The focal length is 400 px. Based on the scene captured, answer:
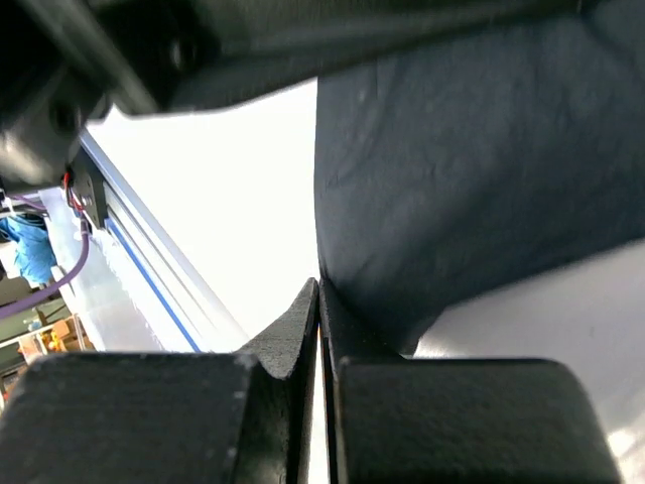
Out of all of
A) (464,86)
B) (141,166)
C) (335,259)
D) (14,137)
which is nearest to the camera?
(14,137)

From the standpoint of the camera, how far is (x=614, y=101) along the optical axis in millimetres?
72

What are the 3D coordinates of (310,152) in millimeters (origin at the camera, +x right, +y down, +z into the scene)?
(-5, -31, 139)

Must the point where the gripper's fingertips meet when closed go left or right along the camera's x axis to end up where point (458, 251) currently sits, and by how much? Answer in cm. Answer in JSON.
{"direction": "right", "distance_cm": 3.9}

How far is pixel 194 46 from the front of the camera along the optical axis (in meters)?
0.081

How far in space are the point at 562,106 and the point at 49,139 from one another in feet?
0.320

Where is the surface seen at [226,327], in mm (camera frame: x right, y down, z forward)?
(-61, 54, 246)

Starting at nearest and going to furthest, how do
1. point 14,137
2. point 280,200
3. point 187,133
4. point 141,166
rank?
1. point 14,137
2. point 280,200
3. point 187,133
4. point 141,166

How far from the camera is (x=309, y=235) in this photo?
15.5 cm

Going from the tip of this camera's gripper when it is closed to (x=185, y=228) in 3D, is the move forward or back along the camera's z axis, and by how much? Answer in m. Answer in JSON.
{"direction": "forward", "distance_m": 0.097}

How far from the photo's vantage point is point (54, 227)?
71.6 centimetres

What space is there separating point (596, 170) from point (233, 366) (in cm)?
8.0

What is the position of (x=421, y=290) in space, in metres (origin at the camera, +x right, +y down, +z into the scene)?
(0.030, 0.015, 0.120)

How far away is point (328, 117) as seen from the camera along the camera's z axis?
0.126 meters

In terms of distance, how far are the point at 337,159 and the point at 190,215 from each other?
0.136 metres

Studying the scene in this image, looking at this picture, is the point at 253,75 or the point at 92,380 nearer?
the point at 92,380

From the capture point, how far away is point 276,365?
0.242ft

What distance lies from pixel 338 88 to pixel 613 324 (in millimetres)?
93

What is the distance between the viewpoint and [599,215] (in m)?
0.081

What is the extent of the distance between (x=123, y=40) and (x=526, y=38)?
0.076 meters

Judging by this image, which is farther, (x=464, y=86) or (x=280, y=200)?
(x=280, y=200)

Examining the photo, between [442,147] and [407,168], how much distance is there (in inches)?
0.48

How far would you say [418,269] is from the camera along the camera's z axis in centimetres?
11.8

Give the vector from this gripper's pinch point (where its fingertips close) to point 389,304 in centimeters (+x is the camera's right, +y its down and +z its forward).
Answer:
(2.4, 0.2, -2.0)

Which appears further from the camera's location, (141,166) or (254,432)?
(141,166)

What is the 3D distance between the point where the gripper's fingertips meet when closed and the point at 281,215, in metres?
0.036

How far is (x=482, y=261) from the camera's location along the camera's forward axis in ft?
0.337
